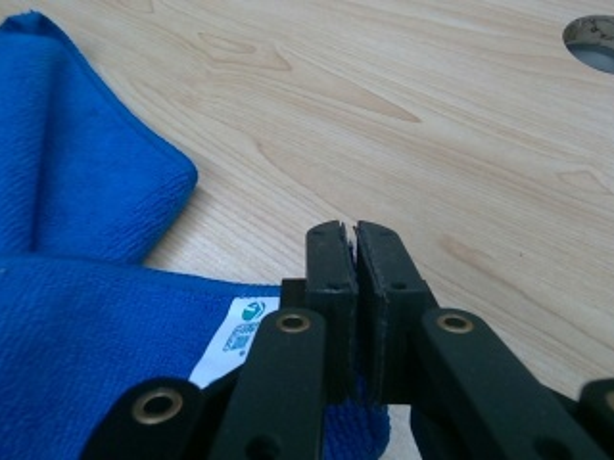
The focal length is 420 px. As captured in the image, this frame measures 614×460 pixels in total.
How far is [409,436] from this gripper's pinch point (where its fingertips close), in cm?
5.2

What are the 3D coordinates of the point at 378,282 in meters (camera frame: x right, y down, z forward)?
(0.014, 0.010, 0.079)

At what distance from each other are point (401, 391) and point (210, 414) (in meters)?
0.037

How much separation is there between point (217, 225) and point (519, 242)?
11.8 centimetres

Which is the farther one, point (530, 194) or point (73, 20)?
point (73, 20)

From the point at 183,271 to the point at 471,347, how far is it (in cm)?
12.0

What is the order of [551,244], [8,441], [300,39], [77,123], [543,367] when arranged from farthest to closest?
[300,39] > [77,123] > [551,244] > [543,367] > [8,441]

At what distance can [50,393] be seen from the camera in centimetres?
9.5

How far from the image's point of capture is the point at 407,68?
212mm

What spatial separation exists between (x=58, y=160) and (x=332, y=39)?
0.148 m

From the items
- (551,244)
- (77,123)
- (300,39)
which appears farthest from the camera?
(300,39)

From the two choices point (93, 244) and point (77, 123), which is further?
point (77, 123)

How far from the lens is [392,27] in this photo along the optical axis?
228 millimetres

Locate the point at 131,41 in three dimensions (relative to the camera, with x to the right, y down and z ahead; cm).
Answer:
(-9.8, -10.6, 23.2)

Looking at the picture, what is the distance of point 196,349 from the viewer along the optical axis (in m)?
0.109

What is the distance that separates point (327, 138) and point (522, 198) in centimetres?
8.7

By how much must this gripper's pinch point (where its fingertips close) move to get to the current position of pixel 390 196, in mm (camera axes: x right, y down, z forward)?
(24, -20, 60)

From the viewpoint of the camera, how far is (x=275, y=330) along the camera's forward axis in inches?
2.70

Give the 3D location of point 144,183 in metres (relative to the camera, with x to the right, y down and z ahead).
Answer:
(-0.066, -0.019, 0.170)

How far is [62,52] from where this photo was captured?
0.668ft

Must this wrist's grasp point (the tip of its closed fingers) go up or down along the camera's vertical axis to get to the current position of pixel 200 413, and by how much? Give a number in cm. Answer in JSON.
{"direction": "down", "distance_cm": 1.8}

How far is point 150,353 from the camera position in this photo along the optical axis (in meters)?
0.107

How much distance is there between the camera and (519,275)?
15.2cm

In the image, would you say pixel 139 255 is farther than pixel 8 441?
Yes

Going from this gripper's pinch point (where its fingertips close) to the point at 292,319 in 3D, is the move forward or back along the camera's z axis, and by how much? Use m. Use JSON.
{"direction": "back", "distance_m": 0.040}

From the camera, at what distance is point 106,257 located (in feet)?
0.493

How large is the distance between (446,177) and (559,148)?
0.054 meters
